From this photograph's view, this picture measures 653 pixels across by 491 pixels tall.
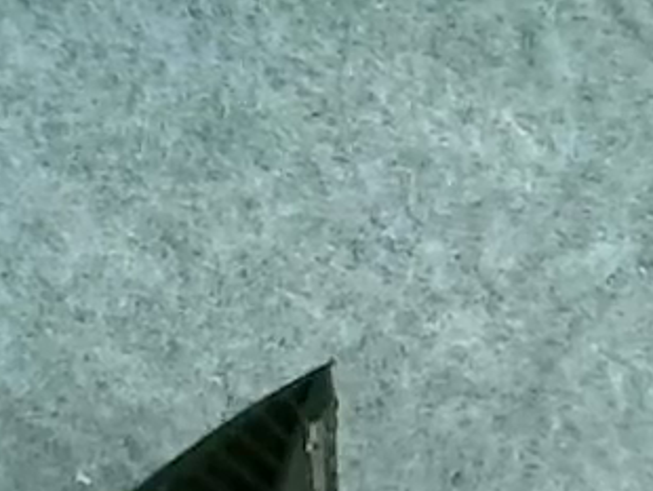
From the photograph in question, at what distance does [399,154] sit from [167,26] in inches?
1.55

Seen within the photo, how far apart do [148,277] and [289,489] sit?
0.056 m

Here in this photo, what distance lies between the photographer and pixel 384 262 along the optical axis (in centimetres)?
15.0

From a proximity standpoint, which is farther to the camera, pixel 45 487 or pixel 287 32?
pixel 45 487

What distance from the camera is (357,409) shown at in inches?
6.19

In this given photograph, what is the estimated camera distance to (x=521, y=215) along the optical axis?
0.483 feet

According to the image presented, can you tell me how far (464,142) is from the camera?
145 mm

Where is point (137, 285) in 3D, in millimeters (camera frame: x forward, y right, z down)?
(153, -30, 6)

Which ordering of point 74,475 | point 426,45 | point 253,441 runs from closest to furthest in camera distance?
point 253,441
point 426,45
point 74,475

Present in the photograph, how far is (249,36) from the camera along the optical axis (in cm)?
14.2

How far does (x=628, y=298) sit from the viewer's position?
0.150 metres

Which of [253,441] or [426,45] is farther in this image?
[426,45]

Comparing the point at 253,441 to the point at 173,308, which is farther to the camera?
the point at 173,308

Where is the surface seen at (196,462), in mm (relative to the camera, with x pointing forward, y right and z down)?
(109, -15, 25)

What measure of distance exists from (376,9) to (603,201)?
4.6cm

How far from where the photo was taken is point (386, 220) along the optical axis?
148 mm

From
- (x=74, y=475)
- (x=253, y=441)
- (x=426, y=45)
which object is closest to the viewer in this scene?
(x=253, y=441)

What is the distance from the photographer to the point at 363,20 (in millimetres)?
141

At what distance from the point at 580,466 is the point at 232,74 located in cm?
8.6

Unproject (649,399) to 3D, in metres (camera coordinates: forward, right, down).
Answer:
(0.154, 0.053, 0.025)

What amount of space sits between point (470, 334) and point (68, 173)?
0.223 feet

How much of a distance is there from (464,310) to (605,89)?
0.134 ft

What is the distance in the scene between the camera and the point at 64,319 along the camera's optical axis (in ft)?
0.511
